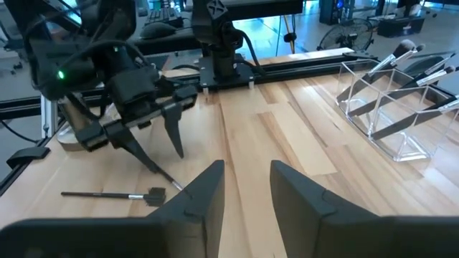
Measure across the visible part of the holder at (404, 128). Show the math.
Real size ≈ 21.9 cm
Opposite edges: (338, 83), (442, 139)
Apparent size = √((442 − 338)² + (139 − 83)²) = 118 px
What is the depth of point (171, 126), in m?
0.334
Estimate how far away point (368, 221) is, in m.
0.045
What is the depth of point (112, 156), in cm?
37.9
